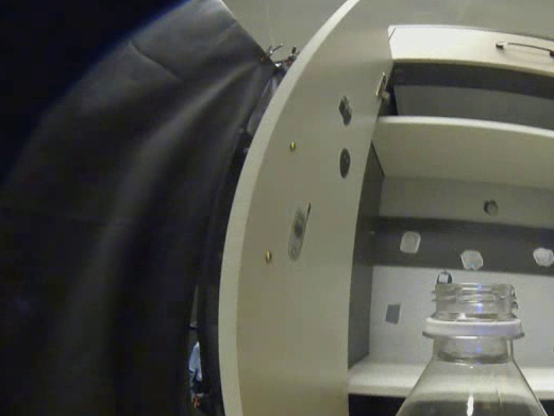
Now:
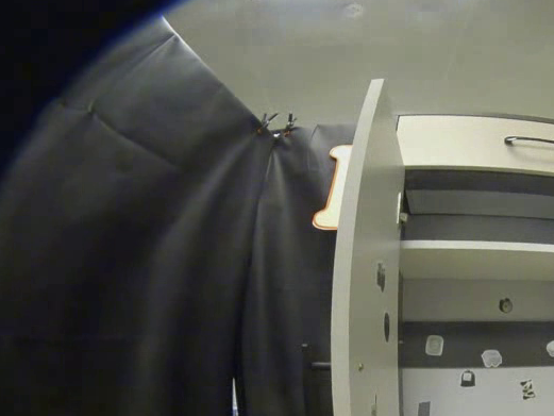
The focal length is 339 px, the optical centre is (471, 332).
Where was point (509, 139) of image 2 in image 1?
[501, 44]
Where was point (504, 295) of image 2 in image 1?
[490, 197]
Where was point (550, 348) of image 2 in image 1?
[537, 255]
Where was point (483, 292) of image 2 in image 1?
[468, 192]
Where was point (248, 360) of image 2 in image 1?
[215, 263]
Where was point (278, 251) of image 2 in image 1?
hidden
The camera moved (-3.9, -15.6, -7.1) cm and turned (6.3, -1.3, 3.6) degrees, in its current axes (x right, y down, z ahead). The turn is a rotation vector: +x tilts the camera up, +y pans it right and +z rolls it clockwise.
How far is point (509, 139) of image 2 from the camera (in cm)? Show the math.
Match in image 1: (501, 44)
Lens distortion: too large to triangulate
Depth: about 52.7 cm
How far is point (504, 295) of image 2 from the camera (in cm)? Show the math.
Match in image 1: (490, 197)
Lens distortion: too large to triangulate
Depth: about 78.8 cm
